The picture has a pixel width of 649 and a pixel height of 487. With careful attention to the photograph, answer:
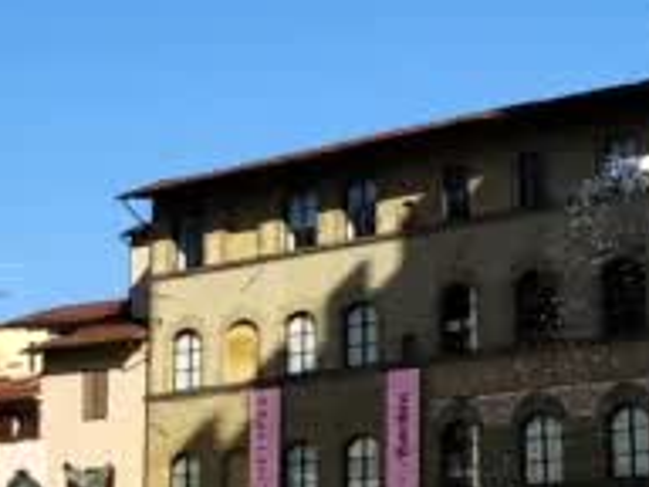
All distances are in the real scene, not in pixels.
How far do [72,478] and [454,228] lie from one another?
4616 centimetres

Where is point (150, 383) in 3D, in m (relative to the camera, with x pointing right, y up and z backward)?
(-4.94, -3.99, -65.01)

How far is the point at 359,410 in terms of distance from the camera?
59402 millimetres

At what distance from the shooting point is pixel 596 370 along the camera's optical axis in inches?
2145

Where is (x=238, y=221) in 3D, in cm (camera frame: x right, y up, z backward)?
(-241, 62, -6385)

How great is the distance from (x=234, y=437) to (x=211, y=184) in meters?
7.30

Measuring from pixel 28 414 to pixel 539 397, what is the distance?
22.4m

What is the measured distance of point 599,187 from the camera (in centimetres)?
5512

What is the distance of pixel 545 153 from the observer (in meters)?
56.8

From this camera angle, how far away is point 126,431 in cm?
6555

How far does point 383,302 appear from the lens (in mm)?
59507

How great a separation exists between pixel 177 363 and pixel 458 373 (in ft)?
33.8

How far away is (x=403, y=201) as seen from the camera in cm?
5975

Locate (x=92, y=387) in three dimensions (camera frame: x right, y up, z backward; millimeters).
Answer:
(-6739, -4186, -66771)

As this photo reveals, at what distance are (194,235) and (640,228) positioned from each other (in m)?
15.3

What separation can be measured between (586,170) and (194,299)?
1378cm

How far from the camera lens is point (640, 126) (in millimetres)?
54775

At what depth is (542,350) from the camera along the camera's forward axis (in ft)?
182
